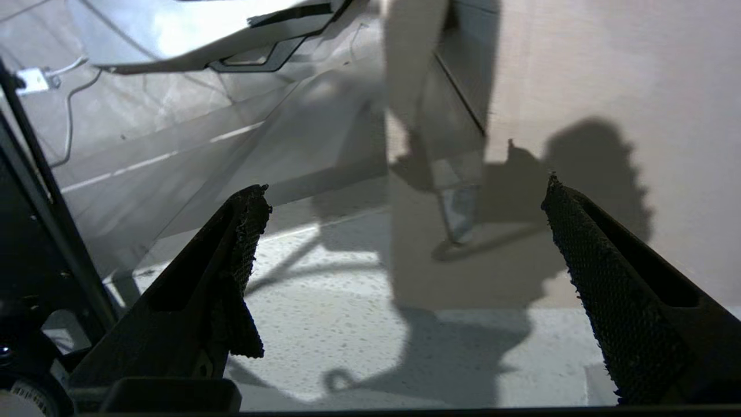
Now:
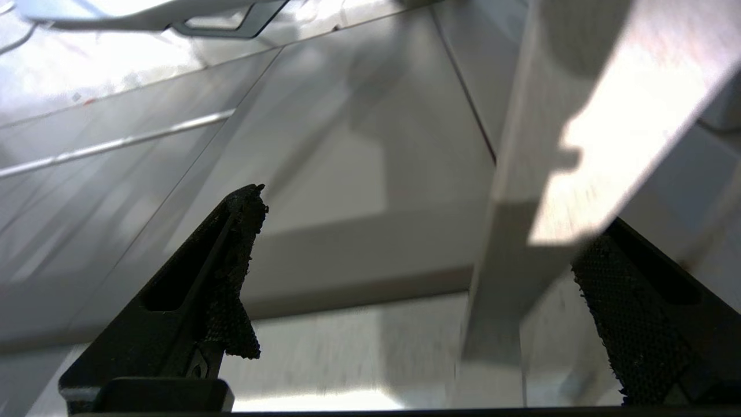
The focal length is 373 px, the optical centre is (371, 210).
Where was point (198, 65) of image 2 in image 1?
[227, 102]
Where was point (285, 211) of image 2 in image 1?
[309, 166]
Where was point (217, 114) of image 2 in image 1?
[249, 127]
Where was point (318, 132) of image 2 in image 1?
[333, 123]
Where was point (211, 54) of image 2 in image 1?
[239, 93]
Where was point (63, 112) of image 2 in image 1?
[112, 148]
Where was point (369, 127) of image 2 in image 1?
[374, 113]
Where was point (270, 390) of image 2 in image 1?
[306, 224]
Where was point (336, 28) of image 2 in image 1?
[346, 63]
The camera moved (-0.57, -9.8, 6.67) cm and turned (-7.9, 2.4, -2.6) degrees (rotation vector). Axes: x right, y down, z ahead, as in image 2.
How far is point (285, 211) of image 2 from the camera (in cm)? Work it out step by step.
Same point in image 1: (309, 166)
Lens distortion: small
With the camera's turn undone = (309, 166) rotated by (7.9, -2.4, 2.6) degrees = (294, 109)
Shift in y = 109 - 211 = -102 px
Pixels from centre = 109 - 210 = -101 px
Depth = (focal length · move down - pixels from centre · move ahead) / shift = (373 · (-9.8) - (-101) · 6.67) / (-102) = (-3655.4 - (-673.67)) / (-102) = -2981.73 / (-102) = 29.2 cm
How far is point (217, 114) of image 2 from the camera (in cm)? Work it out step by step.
Same point in image 1: (249, 127)
Lens distortion: small
With the camera's turn undone = (249, 127) rotated by (7.9, -2.4, 2.6) degrees = (231, 63)
Shift in y = 63 - 114 = -51 px
Pixels from centre = 63 - 210 = -147 px
Depth = (focal length · move down - pixels from centre · move ahead) / shift = (373 · (-9.8) - (-147) · 6.67) / (-51) = (-3655.4 - (-980.49)) / (-51) = -2674.91 / (-51) = 52.4 cm
